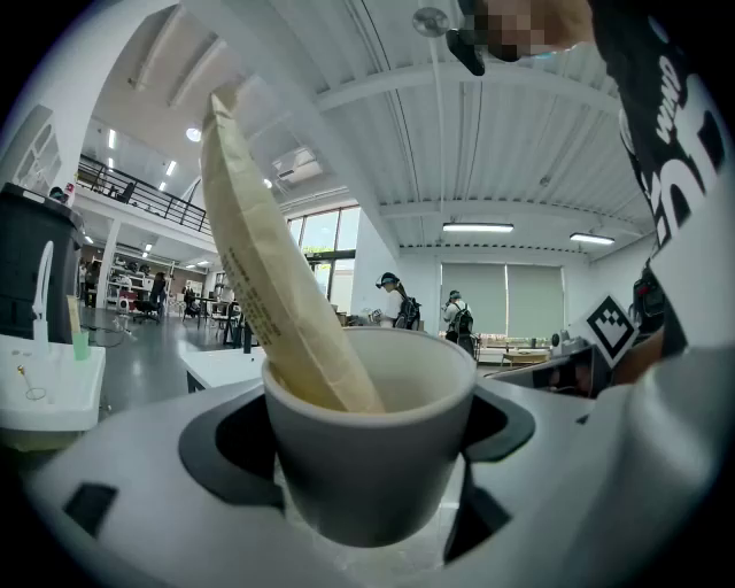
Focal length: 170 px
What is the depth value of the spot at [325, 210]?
6.119 meters
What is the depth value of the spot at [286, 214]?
6.266 meters
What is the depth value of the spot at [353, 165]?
1.763 meters
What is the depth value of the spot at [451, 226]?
2.498 meters
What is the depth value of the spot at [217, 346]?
2.227 meters
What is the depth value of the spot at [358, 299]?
4.743 meters
